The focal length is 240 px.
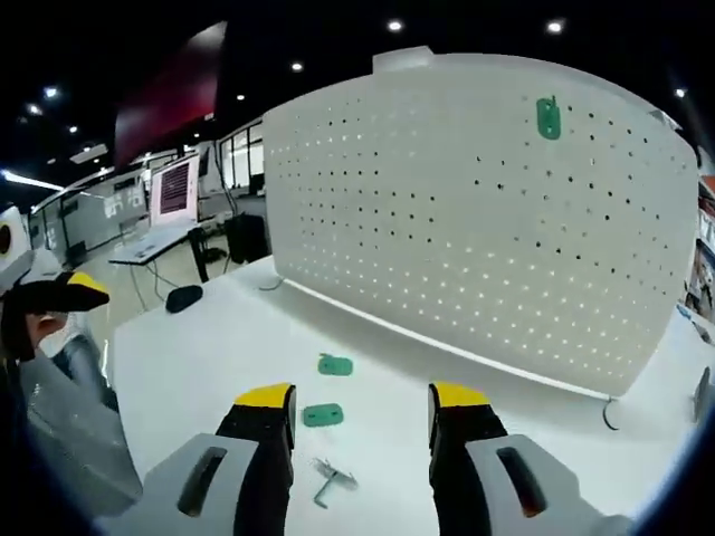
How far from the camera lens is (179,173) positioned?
56.3cm

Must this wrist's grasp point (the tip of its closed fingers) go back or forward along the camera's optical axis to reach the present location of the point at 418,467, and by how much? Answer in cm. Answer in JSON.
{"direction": "forward", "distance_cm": 3.8}

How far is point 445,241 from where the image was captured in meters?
0.263

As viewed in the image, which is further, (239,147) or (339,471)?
(239,147)

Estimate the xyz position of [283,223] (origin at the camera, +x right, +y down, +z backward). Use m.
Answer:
(-0.154, -0.104, -0.441)

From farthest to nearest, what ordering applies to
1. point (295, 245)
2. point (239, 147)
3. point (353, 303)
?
1. point (239, 147)
2. point (295, 245)
3. point (353, 303)

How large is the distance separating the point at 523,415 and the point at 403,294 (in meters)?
0.236

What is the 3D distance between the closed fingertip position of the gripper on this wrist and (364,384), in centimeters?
16.0

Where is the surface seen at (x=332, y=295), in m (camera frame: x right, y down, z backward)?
(-0.052, 0.034, -0.425)

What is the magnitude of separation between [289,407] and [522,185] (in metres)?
0.260

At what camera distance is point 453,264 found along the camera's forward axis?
0.877ft

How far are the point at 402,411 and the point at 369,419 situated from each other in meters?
0.038

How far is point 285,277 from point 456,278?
369 mm

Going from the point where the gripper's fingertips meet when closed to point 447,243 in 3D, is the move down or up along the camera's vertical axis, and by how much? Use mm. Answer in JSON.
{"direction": "up", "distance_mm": 93}

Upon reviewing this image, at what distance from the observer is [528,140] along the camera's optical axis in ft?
0.524

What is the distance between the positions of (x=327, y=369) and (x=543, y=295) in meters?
0.276

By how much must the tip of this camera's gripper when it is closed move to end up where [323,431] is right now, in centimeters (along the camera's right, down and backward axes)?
(-5.1, 10.7, -7.9)

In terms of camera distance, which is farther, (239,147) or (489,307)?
(239,147)

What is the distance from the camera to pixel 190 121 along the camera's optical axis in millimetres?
395

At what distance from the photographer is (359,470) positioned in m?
0.166

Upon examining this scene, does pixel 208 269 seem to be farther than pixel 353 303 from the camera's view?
Yes

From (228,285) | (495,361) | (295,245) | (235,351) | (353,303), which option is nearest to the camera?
(495,361)

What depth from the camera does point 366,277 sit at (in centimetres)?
35.9

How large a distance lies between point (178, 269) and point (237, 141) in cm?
437.5

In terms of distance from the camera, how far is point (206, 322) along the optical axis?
0.369m

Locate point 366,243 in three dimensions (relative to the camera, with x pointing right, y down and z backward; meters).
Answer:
(0.008, -0.046, -0.335)

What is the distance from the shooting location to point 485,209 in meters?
0.220
